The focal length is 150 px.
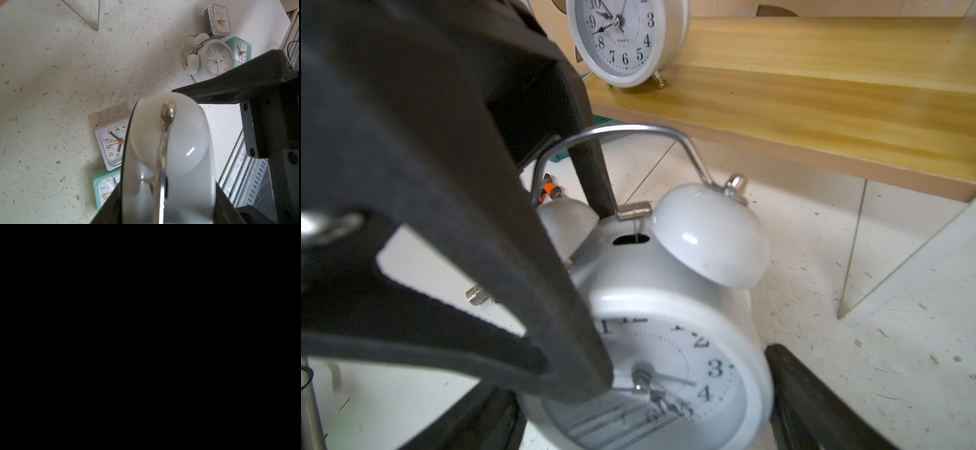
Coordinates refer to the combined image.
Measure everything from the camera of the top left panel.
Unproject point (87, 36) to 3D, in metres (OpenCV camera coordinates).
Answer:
(-0.093, -0.109, 0.238)

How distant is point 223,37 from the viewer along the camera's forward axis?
1.027 ft

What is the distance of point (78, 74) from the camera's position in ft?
0.769

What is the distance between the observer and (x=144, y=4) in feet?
0.878

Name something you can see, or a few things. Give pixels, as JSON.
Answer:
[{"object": "white twin-bell clock", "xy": [170, 154]}]

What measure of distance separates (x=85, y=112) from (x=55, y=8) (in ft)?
0.474

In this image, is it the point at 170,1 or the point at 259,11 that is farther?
the point at 259,11

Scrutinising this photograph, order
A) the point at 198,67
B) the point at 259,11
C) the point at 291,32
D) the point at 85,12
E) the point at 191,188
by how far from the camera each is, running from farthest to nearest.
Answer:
the point at 291,32, the point at 259,11, the point at 198,67, the point at 85,12, the point at 191,188

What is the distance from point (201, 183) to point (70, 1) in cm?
28.3

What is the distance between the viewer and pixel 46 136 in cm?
22.3

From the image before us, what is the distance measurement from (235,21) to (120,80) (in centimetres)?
32.6

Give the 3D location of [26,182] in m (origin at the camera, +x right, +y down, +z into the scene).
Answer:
(-0.154, 0.083, 0.216)

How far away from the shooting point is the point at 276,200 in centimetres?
9.3

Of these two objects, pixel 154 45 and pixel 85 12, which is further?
pixel 154 45

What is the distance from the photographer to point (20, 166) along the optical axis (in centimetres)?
21.4

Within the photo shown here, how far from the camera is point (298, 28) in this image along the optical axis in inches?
17.78

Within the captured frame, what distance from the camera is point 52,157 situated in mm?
225

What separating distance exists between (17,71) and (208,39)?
30.1 cm
